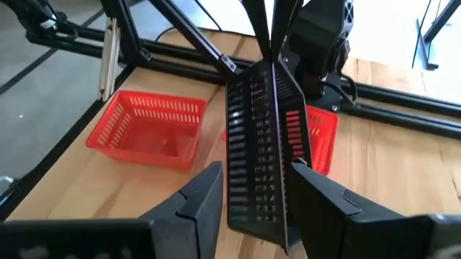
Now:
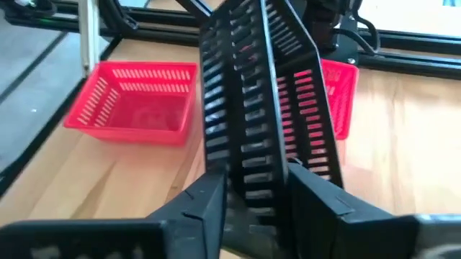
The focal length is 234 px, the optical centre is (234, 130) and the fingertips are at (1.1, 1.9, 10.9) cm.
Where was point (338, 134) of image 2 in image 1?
[322, 169]
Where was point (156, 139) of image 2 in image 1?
[166, 163]
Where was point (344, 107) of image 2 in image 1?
[327, 147]
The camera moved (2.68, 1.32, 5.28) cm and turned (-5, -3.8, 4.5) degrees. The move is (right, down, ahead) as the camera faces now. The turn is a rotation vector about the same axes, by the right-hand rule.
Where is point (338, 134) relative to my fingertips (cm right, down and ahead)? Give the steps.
Match in image 1: (322, 169)
Lens distortion: small
With the camera's turn undone = (322, 169) rotated by (5, 3.8, -4.5) degrees = (341, 141)
Parallax in y = 141 - 134 = 7 px, too small to triangulate
Depth by eye ≈ 26.9 cm
Right of the camera = (x - centre x) · depth / focal length = (338 - 234) · 26.9 / 234 = 12.0 cm
Down from the camera = (y - centre y) · depth / focal length = (134 - 130) · 26.9 / 234 = 0.5 cm
From the fingertips = (right, down, depth) - fingertips = (12.0, 0.5, 26.9) - (1.1, 1.9, 10.9) = (10.9, -1.4, 16.0) cm
Would the fingertips close on that exact spot? no
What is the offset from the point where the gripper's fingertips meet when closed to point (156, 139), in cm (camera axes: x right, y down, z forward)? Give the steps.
Match in image 1: (166, 163)
Lens distortion: small
With the camera's turn undone = (166, 163) rotated by (5, 3.8, -4.5) degrees = (185, 147)
Parallax in x = 185 - 156 = 29 px
Pixels from centre = 185 - 234 = -49 px
Depth = (focal length · move right - pixels from centre · move ahead) / parallax = (234 · 2.68 - (-49) · 5.28) / 29 = (627.12 - (-258.72)) / 29 = 885.84 / 29 = 30.5 cm
Right of the camera = (x - centre x) · depth / focal length = (156 - 234) · 30.5 / 234 = -10.2 cm
Down from the camera = (y - centre y) · depth / focal length = (139 - 130) · 30.5 / 234 = 1.2 cm
From the fingertips = (right, down, depth) - fingertips = (-10.2, 1.2, 30.5) - (1.1, 1.9, 10.9) = (-11.3, -0.7, 19.6) cm
Would the fingertips close on that exact spot? no
